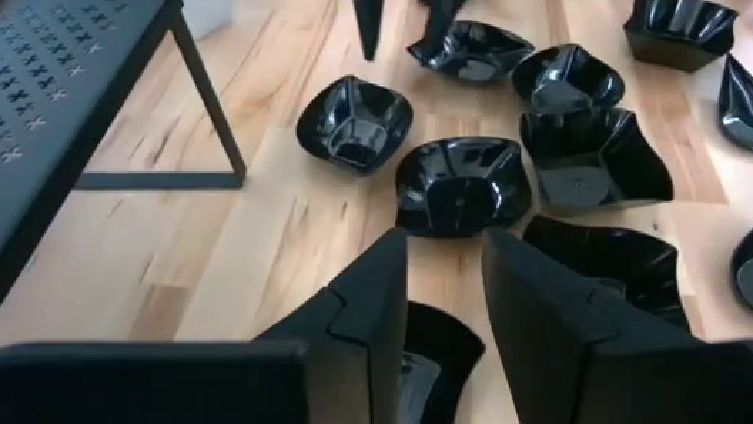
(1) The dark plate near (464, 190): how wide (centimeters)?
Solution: The dark plate near (464, 190): about 9.1 centimetres.
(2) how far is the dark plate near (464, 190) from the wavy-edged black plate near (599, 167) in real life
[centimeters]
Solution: The distance is about 10.9 centimetres.
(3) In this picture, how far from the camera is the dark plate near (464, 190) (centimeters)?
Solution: Roughly 31.5 centimetres from the viewpoint.
